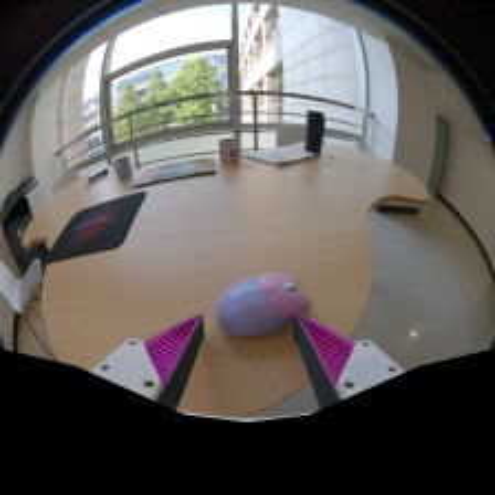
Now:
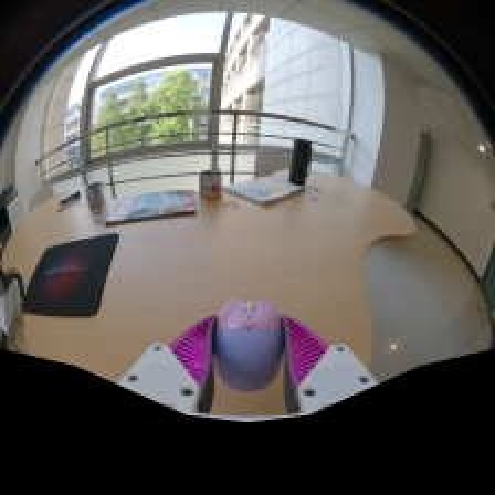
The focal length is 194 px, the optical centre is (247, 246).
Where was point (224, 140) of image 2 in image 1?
[245, 119]
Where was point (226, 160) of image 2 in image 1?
[249, 137]
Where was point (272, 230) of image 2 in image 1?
[284, 183]
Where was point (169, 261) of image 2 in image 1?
[189, 205]
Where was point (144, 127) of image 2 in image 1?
[166, 113]
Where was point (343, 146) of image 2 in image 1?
[363, 124]
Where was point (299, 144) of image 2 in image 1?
[312, 115]
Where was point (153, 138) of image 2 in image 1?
[176, 121]
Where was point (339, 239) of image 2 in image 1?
[347, 192]
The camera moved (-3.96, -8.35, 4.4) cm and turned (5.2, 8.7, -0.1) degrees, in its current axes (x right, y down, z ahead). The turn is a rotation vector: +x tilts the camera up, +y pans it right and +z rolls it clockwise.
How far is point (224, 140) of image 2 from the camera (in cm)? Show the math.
In image 1: (245, 119)
Lens distortion: too large to triangulate
Depth by eye ≈ 168.6 cm
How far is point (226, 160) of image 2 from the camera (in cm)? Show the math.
In image 1: (249, 137)
Lens distortion: too large to triangulate
Depth by eye ≈ 179.7 cm
